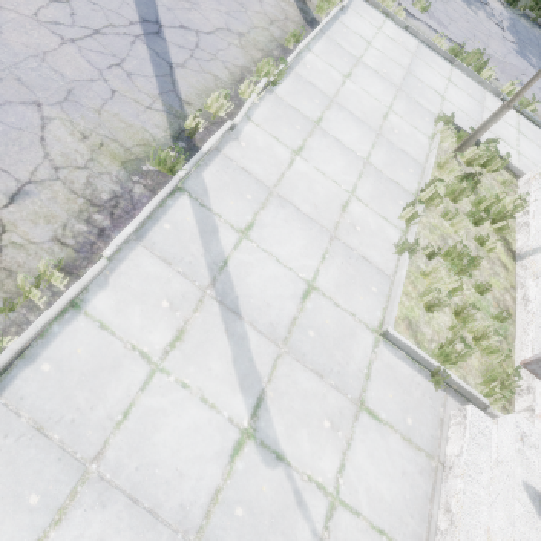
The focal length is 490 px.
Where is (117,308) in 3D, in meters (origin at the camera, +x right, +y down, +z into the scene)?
(-1.47, 0.35, 4.59)

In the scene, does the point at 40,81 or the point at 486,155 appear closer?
the point at 40,81

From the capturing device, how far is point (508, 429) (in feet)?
18.7

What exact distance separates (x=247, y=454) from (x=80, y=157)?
3524 millimetres

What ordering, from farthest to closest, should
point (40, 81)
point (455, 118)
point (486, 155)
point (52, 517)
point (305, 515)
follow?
point (455, 118) → point (486, 155) → point (40, 81) → point (305, 515) → point (52, 517)

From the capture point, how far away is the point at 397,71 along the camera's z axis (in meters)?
10.5

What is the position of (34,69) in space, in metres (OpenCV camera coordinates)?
(-2.90, -2.46, 5.49)

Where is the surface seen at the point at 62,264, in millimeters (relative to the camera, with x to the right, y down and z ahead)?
(-1943, -65, 4374)

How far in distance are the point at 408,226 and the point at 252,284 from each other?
10.3 ft

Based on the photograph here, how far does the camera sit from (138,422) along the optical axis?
13.8 feet

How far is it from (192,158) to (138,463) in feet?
11.3

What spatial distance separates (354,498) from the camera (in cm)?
494

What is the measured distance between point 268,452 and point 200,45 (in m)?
6.03

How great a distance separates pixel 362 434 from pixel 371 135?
519 centimetres

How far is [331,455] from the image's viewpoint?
5.03 meters

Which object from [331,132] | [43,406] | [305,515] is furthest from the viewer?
[331,132]

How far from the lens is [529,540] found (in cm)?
495

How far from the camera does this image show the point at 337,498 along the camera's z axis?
15.9ft

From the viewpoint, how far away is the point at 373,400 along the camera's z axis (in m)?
5.63

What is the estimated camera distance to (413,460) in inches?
217

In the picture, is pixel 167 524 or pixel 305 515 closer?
pixel 167 524

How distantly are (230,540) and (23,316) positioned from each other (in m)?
2.50

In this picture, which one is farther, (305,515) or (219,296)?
(219,296)
